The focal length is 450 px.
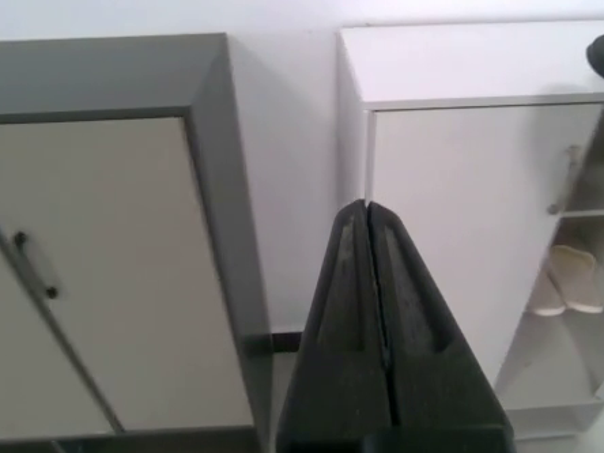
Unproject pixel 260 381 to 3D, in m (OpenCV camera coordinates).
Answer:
(-0.086, 0.322, 0.915)

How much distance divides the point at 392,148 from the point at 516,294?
0.340 m

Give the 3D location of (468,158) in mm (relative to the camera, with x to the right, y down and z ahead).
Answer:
(201, -82, 524)

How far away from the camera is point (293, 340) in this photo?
114.8cm

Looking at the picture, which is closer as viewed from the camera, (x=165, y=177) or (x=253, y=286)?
(x=165, y=177)

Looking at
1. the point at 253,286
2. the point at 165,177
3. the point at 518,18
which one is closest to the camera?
the point at 165,177

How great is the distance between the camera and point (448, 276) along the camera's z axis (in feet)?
2.122

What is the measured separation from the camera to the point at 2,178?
20.87 inches

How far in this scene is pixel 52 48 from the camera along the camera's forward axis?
2.197 ft

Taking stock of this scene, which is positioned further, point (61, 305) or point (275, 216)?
point (275, 216)

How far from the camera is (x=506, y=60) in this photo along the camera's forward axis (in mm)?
557

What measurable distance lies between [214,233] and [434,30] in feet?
1.471

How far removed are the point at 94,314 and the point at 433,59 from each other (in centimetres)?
59.8

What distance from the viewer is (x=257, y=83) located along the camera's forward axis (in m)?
0.760

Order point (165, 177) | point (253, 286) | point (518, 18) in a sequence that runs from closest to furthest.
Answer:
point (165, 177) < point (518, 18) < point (253, 286)

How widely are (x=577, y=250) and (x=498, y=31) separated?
1.518 ft

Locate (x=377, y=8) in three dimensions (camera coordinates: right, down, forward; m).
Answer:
(0.117, -0.337, 0.686)

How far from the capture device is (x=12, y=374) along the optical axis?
74.9 cm

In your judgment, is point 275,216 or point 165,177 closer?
point 165,177

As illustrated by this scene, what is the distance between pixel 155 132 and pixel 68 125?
0.297ft

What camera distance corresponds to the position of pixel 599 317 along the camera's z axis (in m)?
0.860

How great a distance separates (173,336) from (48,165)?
12.43 inches

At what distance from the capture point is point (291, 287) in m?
1.050
